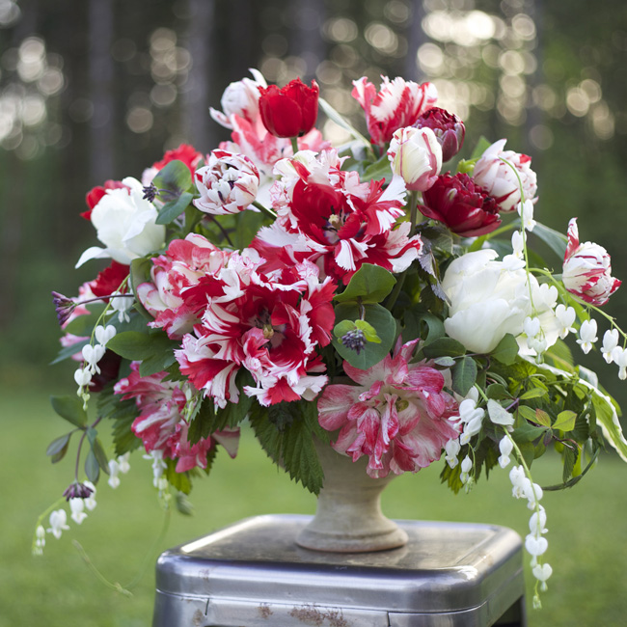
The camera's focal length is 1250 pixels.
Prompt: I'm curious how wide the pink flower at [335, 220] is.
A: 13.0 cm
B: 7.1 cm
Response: A

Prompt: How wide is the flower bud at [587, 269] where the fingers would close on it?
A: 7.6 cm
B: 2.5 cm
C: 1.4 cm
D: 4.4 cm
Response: D

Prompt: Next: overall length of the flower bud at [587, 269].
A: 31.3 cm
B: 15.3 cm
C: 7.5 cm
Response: C

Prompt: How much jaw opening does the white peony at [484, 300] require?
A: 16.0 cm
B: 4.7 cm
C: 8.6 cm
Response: C

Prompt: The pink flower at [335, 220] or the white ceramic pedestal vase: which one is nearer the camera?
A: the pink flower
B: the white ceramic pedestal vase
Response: A

